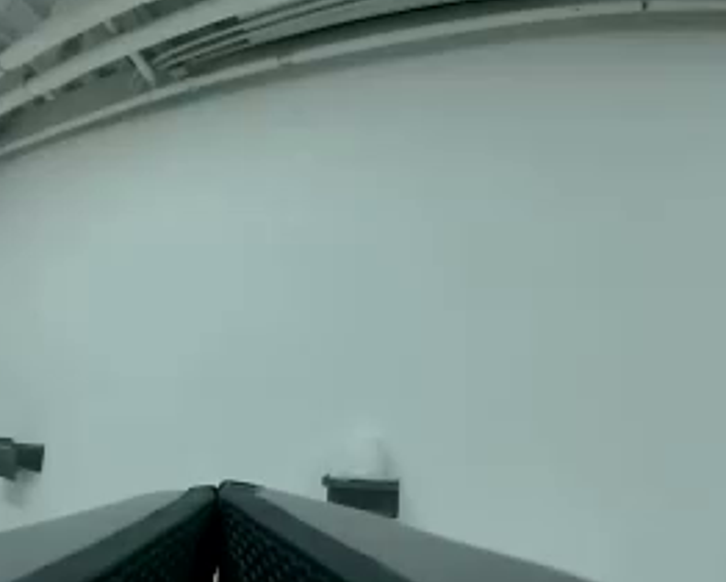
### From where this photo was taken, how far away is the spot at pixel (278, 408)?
105.7 centimetres.

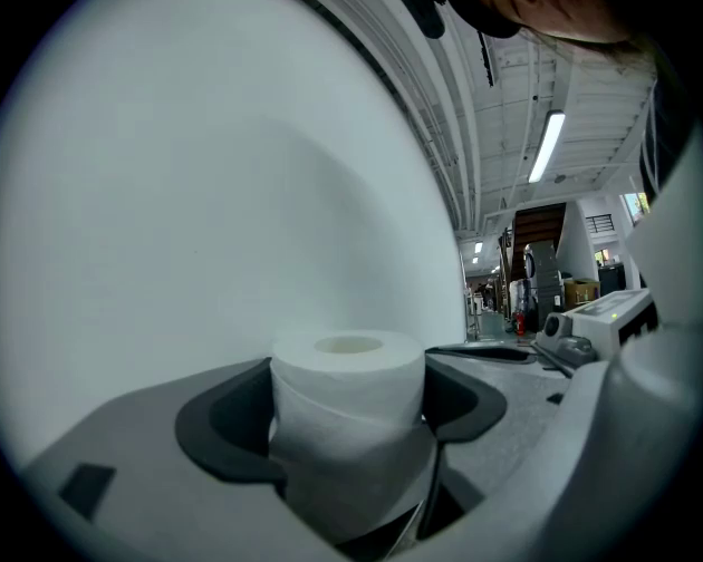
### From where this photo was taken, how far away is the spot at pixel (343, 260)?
18.1 centimetres.

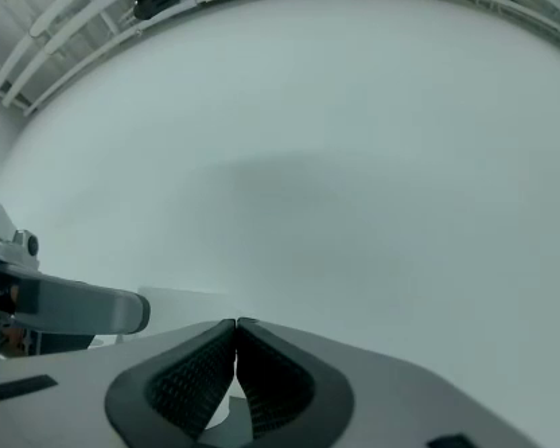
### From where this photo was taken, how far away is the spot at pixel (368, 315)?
18.6 centimetres.

